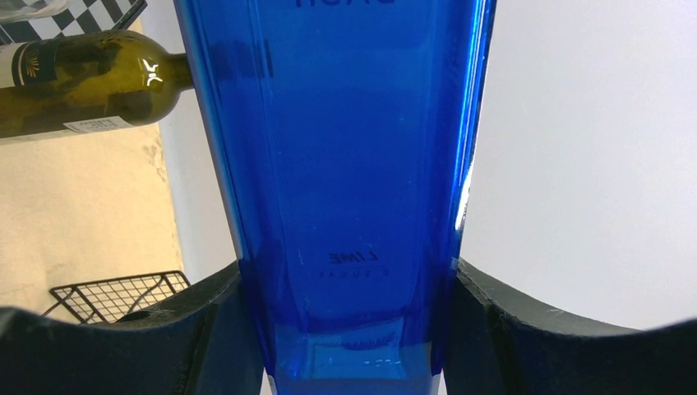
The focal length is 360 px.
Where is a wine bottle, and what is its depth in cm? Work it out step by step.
Pixel: (100, 81)
Opposite edges: (86, 34), (98, 131)
Apparent size = sqrt((98 - 86)**2 + (131 - 34)**2) = 98 px
Actual size ~ 7.1 cm
Distance = focal length * actual size / apparent size = 360 * 7.1 / 98 = 26.1 cm
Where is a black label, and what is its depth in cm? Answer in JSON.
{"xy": [34, 55], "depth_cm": 25.6}
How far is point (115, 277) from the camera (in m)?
0.469
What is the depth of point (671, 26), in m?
0.566
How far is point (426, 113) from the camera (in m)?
0.077
